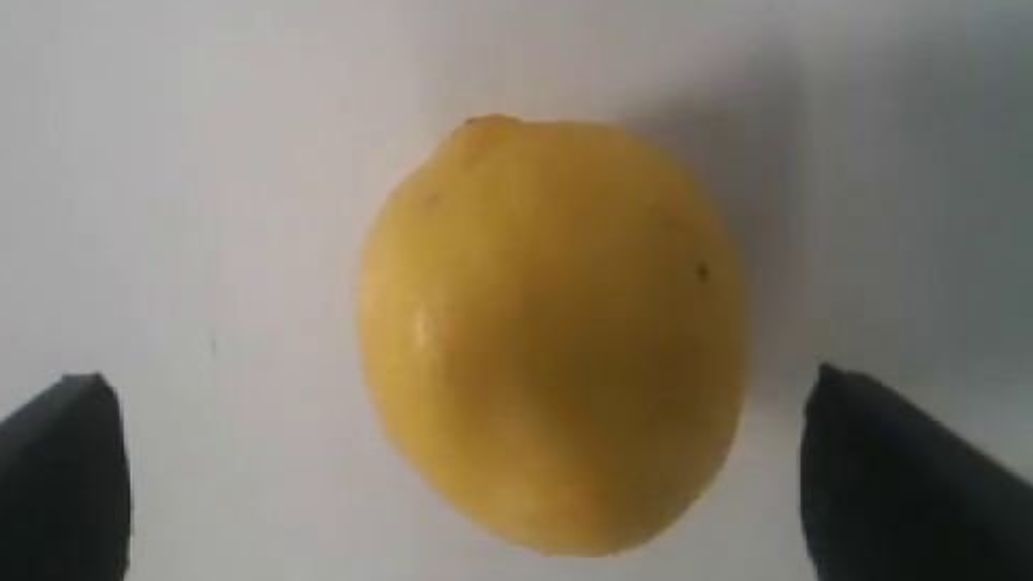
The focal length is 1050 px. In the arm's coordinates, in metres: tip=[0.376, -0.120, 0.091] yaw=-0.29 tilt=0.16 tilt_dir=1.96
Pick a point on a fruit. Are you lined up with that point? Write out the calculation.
Fruit: pixel (555, 336)
Going straight down, the gripper lands at: (477, 381)
Error right in the image ≈ 0.009 m
Error up in the image ≈ 0.007 m
Image right, in the arm's axes = (cos(yaw), sin(yaw)) = (cos(-0.29), sin(-0.29)) = (0.958, -0.286)
Image up, in the arm's axes = (-sin(yaw), cos(yaw)) = (0.286, 0.958)
Move = error right · image right + error up · image up = 0.009 · (0.958, -0.286) + 0.007 · (0.286, 0.958) = (0.011, 0.004) m
New position = tip + move = (0.376, -0.120) + (0.011, 0.004) = (0.387, -0.116) m
Distance to move = √(0.011² + 0.004²) = 0.012 m
Lined up (within 0.02 m)? 0.012 < 0.02, so yes
